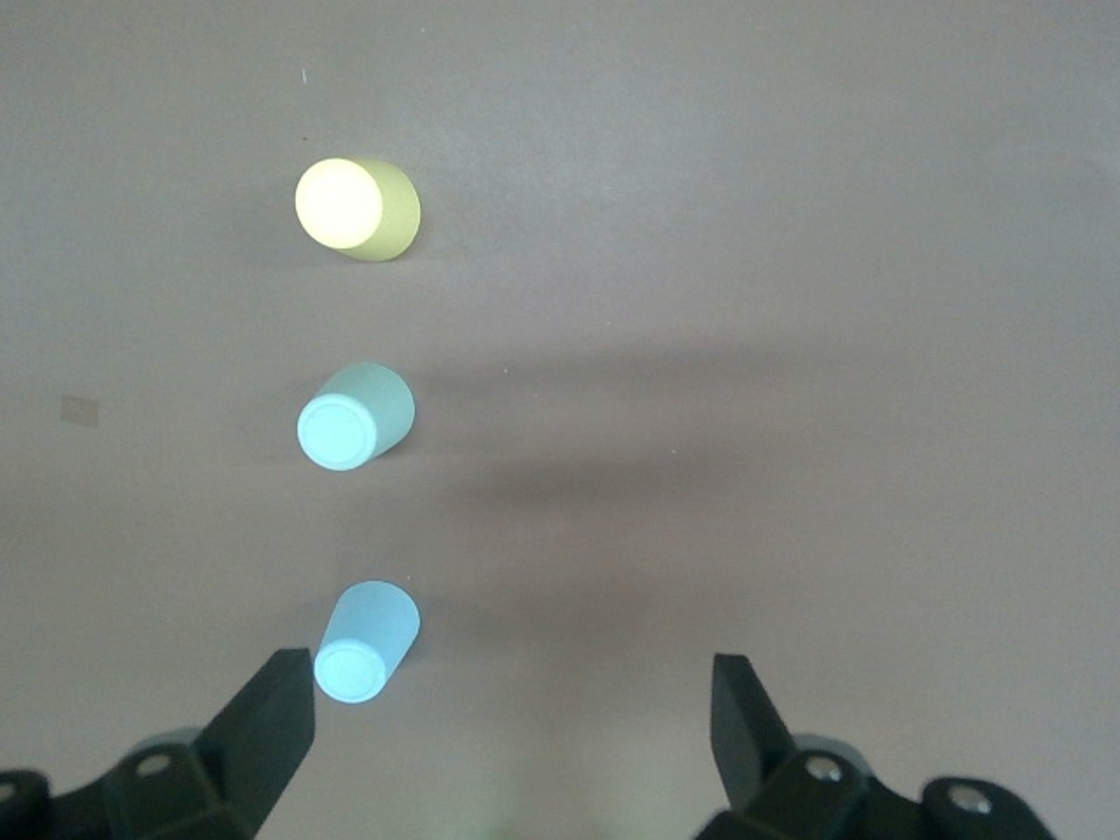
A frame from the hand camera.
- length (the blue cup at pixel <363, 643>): 4.0 in
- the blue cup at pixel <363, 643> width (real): 2.6 in
